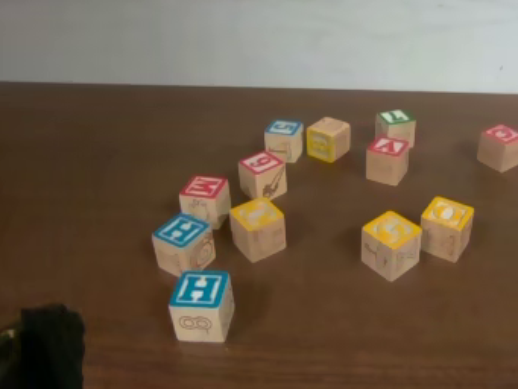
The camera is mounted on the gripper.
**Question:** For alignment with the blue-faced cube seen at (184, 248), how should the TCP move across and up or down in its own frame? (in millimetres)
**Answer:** 95 millimetres to the left / 132 millimetres down

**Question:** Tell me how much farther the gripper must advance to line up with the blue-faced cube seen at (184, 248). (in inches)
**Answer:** 7.8 inches

